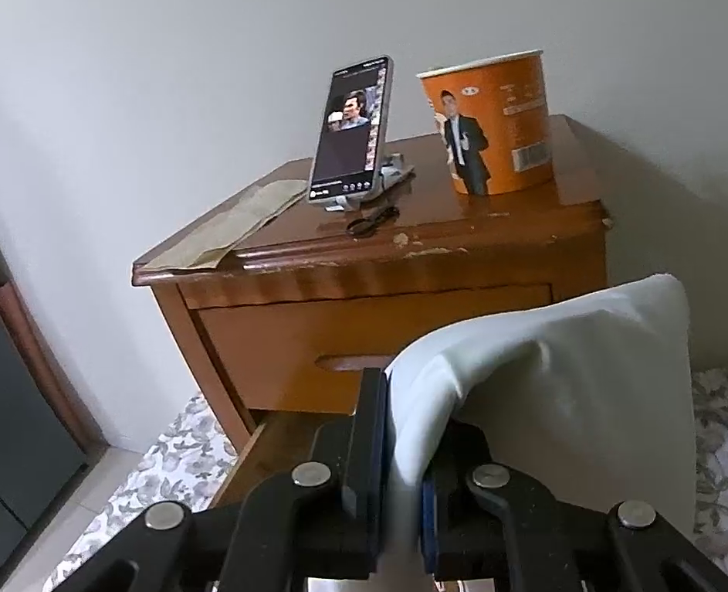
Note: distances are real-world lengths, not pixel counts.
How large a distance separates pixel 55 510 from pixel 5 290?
2.741 feet

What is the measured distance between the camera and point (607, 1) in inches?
20.42

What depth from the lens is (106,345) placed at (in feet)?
4.390

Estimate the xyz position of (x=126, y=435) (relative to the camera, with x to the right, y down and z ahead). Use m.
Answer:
(-0.919, 0.552, 1.621)

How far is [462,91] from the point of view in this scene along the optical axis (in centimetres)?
33.5

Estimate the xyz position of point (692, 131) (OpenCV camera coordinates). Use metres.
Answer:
(0.502, -0.243, 0.567)

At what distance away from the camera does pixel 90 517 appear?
53.39 inches

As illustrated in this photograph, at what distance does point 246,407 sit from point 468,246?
1.234 ft

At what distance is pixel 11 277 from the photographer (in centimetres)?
137.1

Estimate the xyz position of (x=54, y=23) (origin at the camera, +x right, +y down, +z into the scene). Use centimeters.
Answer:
(-75.9, -62.3, 81.4)

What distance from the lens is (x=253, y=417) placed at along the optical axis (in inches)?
23.57

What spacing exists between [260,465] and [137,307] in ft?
2.597

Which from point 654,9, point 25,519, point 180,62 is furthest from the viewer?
point 25,519

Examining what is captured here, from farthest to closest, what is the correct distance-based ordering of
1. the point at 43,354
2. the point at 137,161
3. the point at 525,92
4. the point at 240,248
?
the point at 43,354
the point at 137,161
the point at 240,248
the point at 525,92

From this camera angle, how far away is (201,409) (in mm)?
1058

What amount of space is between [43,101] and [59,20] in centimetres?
22.3

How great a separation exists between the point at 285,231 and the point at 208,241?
0.096 m

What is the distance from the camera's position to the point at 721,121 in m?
0.539

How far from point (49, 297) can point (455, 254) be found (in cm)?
148.0

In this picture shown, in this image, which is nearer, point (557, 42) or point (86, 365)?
point (557, 42)

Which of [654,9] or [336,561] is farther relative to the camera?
[654,9]

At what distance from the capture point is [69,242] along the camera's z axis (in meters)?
1.153

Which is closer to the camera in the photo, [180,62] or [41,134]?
[180,62]
